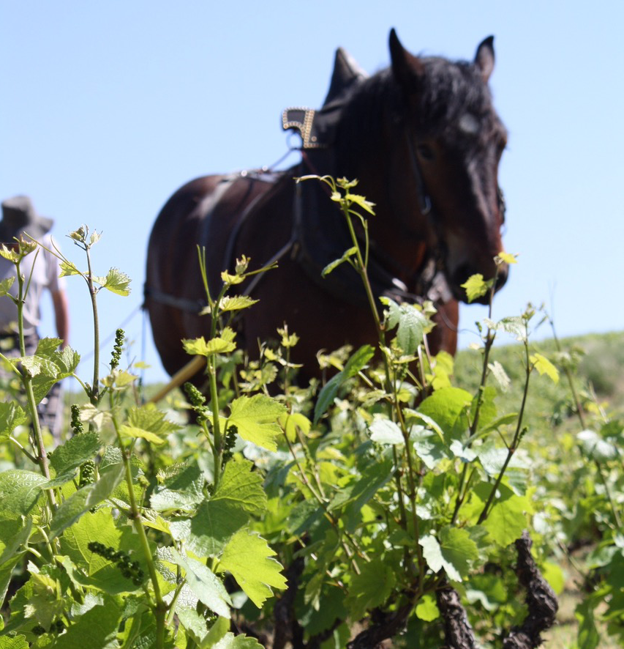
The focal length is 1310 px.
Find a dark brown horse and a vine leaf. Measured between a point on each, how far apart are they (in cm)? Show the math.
Dark brown horse: pixel (301, 229), depth: about 348.3 cm
Vine leaf: pixel (227, 509), depth: about 176.0 cm
Offset across the image: about 50.9 cm
Depth offset = 348.3 - 176.0 = 172.3 cm
Total distance = sqrt(offset across the image^2 + depth offset^2) = sqrt(50.9^2 + 172.3^2) = 179.7 cm
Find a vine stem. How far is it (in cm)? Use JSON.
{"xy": [31, 392], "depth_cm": 179.4}
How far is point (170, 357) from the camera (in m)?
4.69
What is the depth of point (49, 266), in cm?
468.3
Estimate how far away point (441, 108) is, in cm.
338.7
